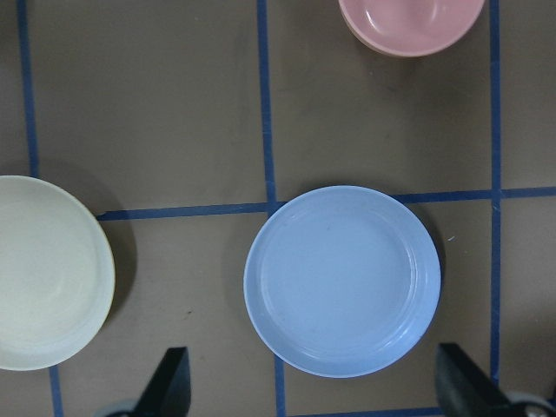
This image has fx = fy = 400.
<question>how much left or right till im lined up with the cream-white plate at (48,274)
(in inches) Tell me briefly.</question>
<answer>Just about 10.1 inches to the left.</answer>
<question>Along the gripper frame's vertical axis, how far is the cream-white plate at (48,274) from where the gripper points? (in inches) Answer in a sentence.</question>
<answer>The gripper should go 1.6 inches down.</answer>
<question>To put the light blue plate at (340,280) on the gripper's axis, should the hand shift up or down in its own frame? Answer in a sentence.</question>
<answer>Go down.</answer>
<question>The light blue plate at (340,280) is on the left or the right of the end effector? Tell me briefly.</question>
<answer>My answer: right.</answer>
